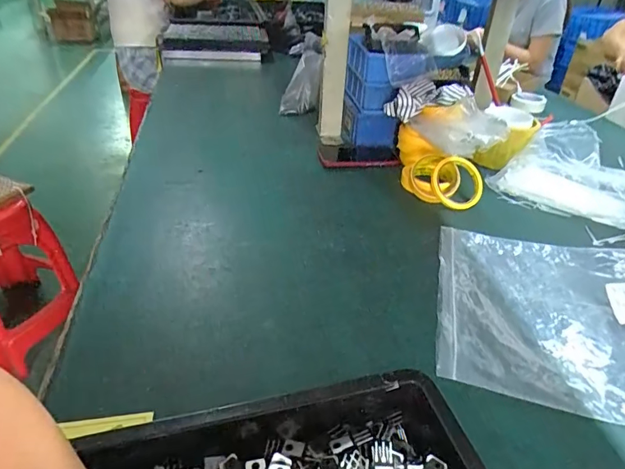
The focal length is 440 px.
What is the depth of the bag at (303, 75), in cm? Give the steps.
Opposite edges: (320, 37), (291, 115)
Real span ≈ 20.8 cm
Span in the image = sqrt((320 - 291)^2 + (115 - 37)^2) = 83 px
Depth = focal length * real span / span in the image = 440 * 20.8 / 83 = 110.3 cm
